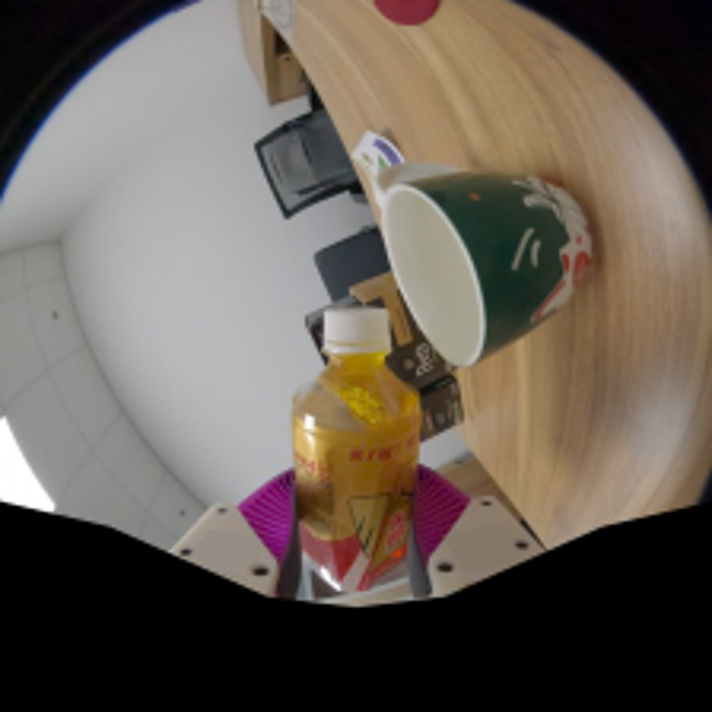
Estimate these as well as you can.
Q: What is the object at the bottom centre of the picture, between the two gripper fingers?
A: A plastic drink bottle
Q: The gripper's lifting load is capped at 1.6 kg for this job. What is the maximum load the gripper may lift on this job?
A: 1.6 kg
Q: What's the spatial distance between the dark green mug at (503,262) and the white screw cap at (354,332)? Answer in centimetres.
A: 6 cm
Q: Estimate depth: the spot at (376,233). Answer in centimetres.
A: 117 cm
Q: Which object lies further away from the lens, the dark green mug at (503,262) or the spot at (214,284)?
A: the spot at (214,284)
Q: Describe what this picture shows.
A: A fisheye view shows a gripper with purple fingers around a bottle of yellow drink, with a mug on a wooden table and a chair in the background.
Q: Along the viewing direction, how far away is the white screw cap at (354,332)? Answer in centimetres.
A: 10 cm
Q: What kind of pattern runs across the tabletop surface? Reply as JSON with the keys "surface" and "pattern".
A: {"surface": "tabletop", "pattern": "wood grain"}
